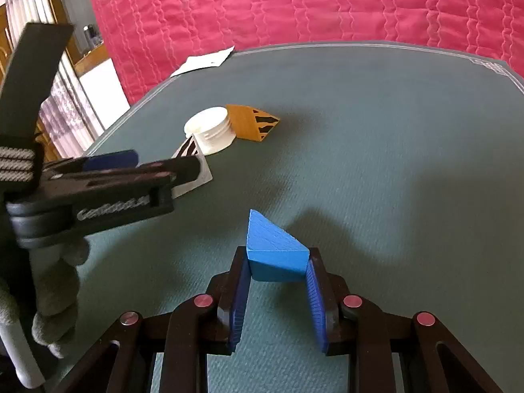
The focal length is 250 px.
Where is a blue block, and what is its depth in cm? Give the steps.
Position in the image: (276, 257)
Endpoints: (247, 244), (306, 247)
Size in pixels = sqrt((306 - 247)**2 + (247 - 244)**2) = 59 px
Physical size ~ 2.6 cm
Distance from the camera = focal length * physical size / size in pixels = 250 * 2.6 / 59 = 11.0 cm
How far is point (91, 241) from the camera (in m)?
0.193
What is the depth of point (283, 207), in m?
0.175
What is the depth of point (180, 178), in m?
0.159
